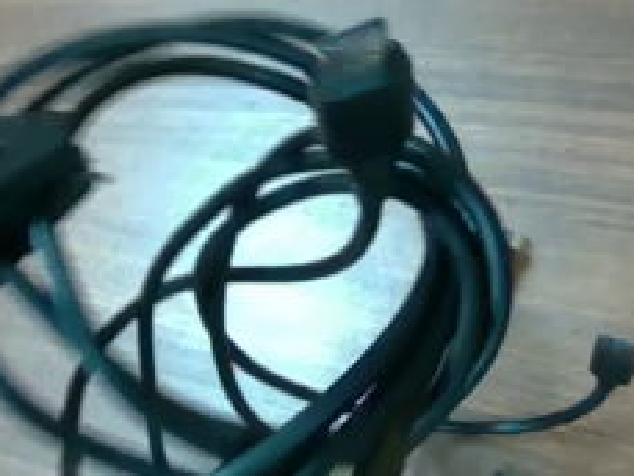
Operator: How far off is the small black plugs @ (x=613, y=358) from whoever took this picture (cm)? Number only.
Robot: 36.3
Operator: What's the as-the-crow-flies distance from the small black plugs @ (x=613, y=358) to the spot at pixel (x=178, y=214) (cm)? Number only.
Robot: 24.1
Operator: What is the depth value of the spot at pixel (x=4, y=322) (cm)? Number only.
Robot: 52.9
Operator: Which one is closer up, the spot at pixel (x=582, y=294) or the spot at pixel (x=178, y=214)?
Robot: spot at pixel (x=582, y=294)
Operator: Does the spot at pixel (x=544, y=319) appear deeper in the image than the spot at pixel (x=148, y=452)? (yes/no)
Robot: no
Operator: I'd like the distance from the camera to the spot at pixel (x=496, y=186). (in cm) Number only.
Robot: 41.5
